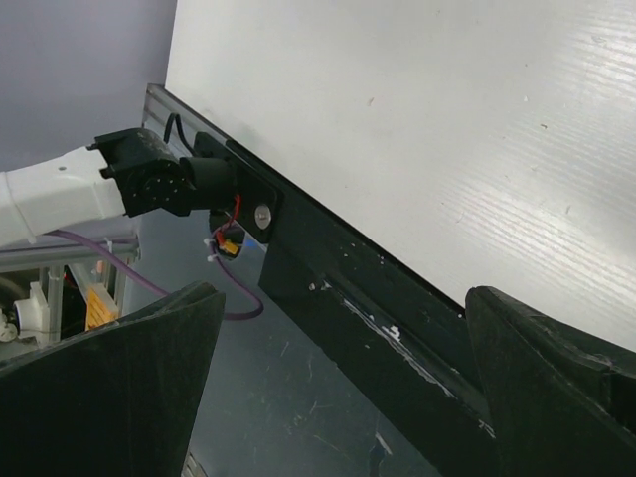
A string stretched from point (236, 394) to point (344, 158) would measure 0.378 m.
The camera sees point (414, 251) at a depth of 0.357 m.
The camera is separated from point (236, 394) by 0.605 m.
Looking through the camera, point (204, 102) is about 0.600 m away.
Out of point (344, 158) and point (215, 418), closest to the camera is point (344, 158).
Comparing point (93, 279) and point (499, 87), the smaller distance from the camera belongs to point (499, 87).
